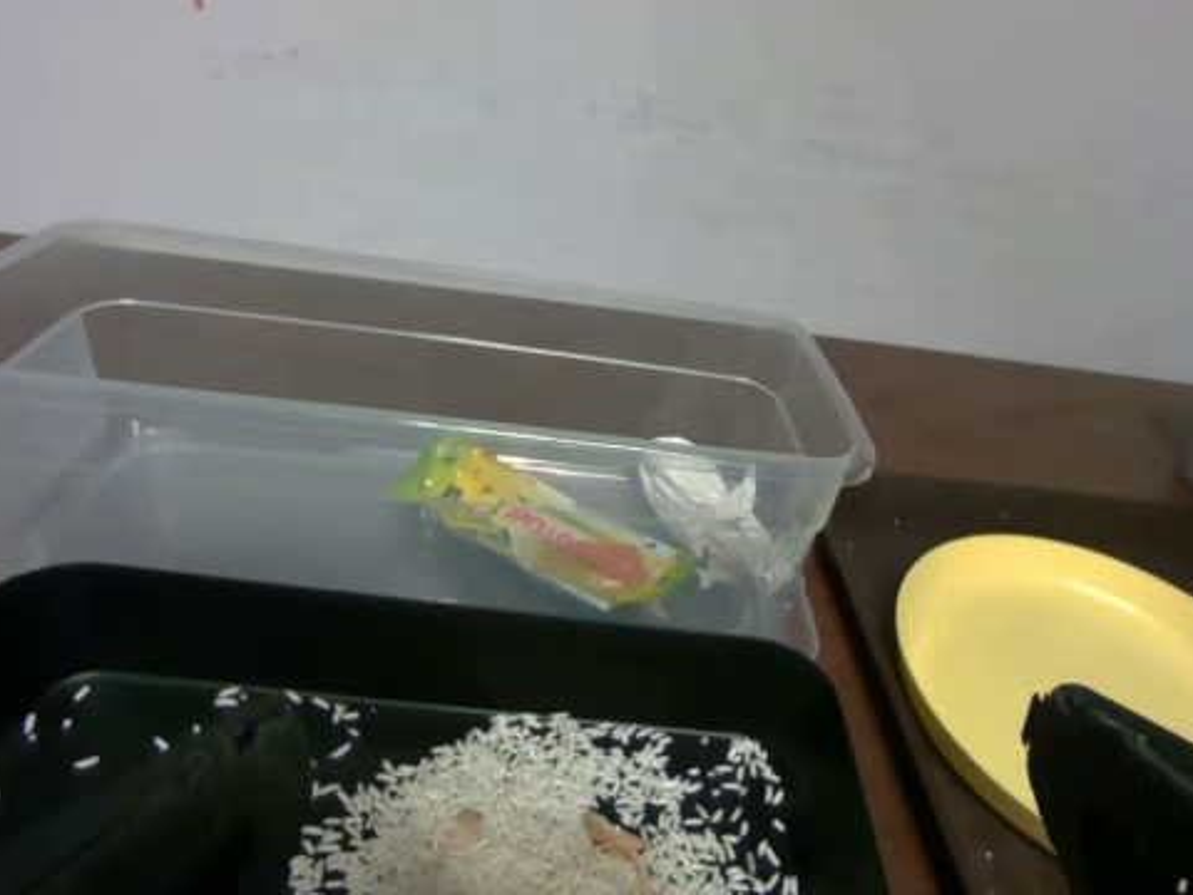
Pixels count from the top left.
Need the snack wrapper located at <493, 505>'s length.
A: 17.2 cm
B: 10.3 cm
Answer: B: 10.3 cm
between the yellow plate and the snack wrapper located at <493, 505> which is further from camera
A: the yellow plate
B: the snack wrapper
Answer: A: the yellow plate
